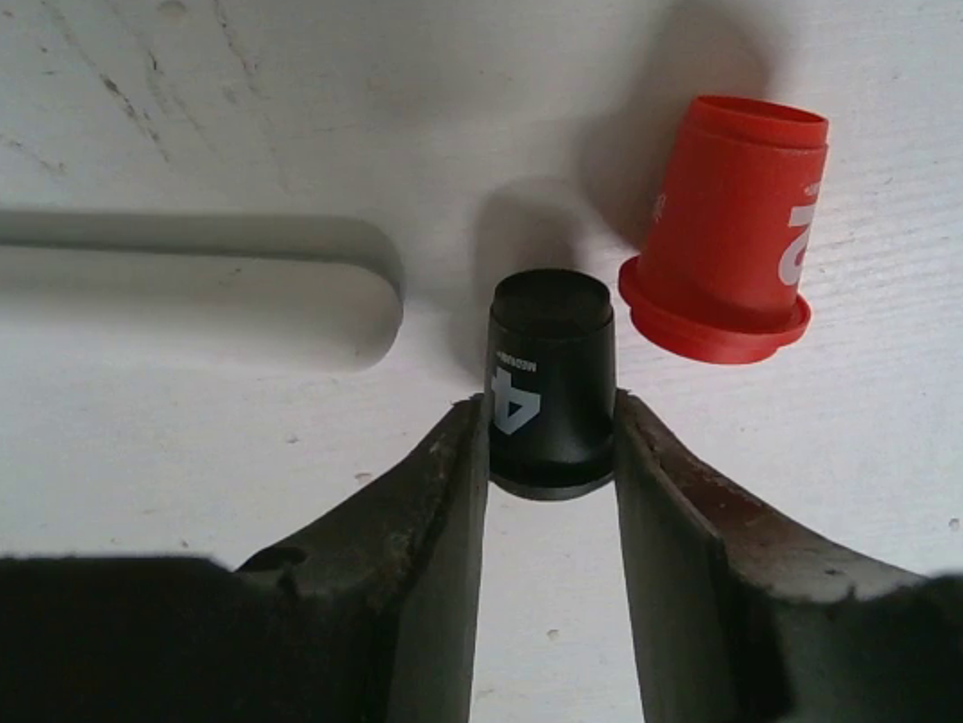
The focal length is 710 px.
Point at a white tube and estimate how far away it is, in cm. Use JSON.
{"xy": [4, 300], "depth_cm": 13.6}
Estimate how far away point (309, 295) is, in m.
0.14
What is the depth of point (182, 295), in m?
0.14
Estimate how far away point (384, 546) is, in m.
0.08
